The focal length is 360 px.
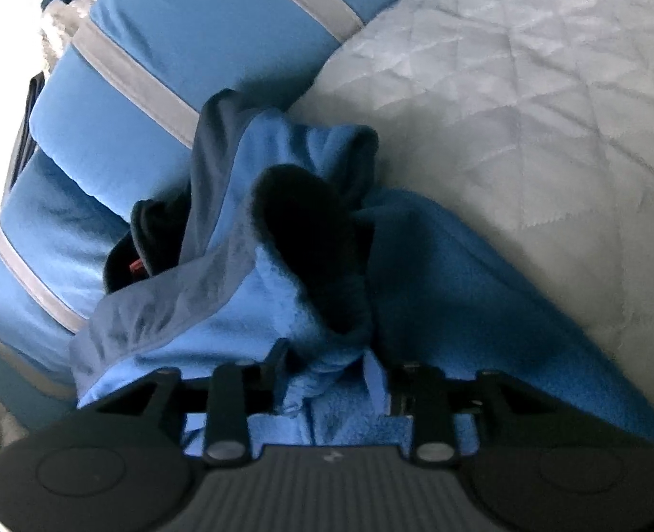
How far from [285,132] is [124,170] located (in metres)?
0.277

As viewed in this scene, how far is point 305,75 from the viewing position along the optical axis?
0.380 metres

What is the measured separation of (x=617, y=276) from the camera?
102mm

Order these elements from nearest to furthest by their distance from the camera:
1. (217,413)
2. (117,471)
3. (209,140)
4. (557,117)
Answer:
1. (117,471)
2. (217,413)
3. (557,117)
4. (209,140)

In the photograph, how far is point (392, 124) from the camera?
25.0cm

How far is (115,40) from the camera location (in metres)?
0.322

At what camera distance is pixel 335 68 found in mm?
330

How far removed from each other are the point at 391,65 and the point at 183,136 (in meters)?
0.264

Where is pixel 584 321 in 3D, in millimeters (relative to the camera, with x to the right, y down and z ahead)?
(97, 21, 107)

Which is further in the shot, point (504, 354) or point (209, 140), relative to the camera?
point (209, 140)

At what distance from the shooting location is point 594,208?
0.118 m

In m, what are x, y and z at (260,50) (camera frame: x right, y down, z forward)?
(-0.078, -0.250, 0.355)

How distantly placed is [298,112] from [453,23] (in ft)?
0.619

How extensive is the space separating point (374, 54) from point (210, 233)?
0.227 metres

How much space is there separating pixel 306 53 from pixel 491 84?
257mm

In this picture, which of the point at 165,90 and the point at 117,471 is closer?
the point at 117,471

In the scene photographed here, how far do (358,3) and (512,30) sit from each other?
0.224 meters

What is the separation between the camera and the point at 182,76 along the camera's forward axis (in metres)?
0.357

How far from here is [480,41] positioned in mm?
212

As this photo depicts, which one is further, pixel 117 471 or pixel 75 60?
pixel 75 60

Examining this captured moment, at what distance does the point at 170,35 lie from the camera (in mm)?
329

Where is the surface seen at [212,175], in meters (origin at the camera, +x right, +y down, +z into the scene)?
(-0.108, -0.086, 0.318)

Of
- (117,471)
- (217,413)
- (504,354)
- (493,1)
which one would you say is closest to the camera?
(117,471)
